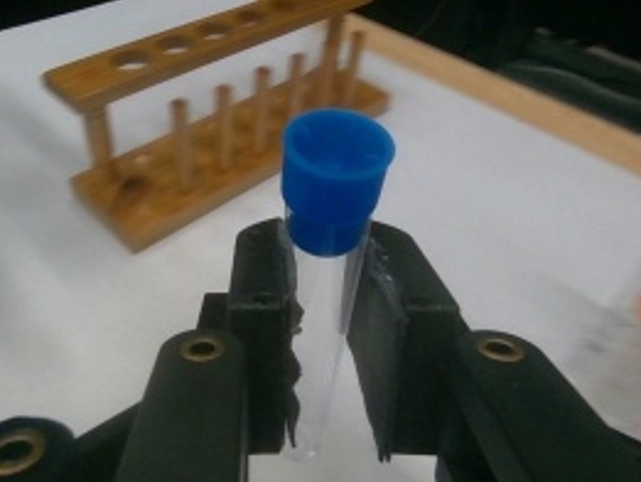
Input: Let me know the depth of point (477, 106).
Output: About 452 millimetres.
Input: Camera distance of point (475, 456)?
Output: About 73 millimetres.
Input: what is the distance from camera to point (335, 419) minus the distance to point (480, 343)
Output: About 164 millimetres.
